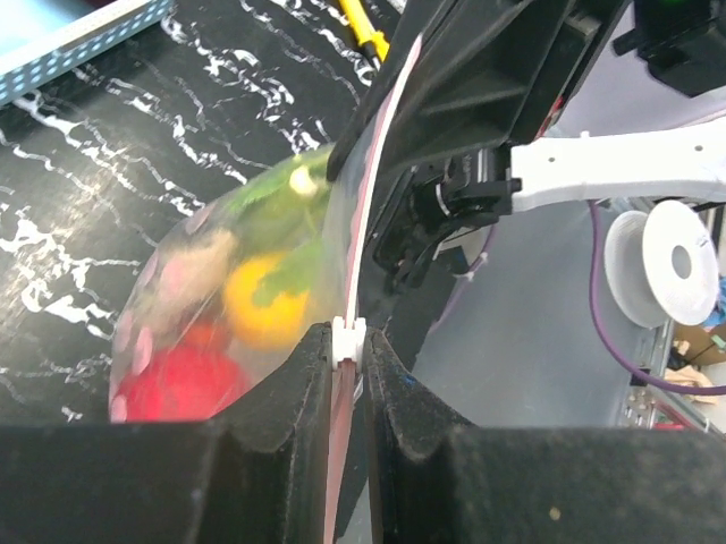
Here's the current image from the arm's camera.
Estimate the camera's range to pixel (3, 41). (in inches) Approx. 15.8 inches
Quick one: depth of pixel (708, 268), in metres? Approx. 0.807 metres
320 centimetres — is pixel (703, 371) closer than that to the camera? Yes
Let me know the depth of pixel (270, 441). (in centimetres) Approx. 6.4 centimetres
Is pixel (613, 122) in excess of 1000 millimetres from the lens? No
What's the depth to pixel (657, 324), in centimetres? Approx. 81.9 centimetres
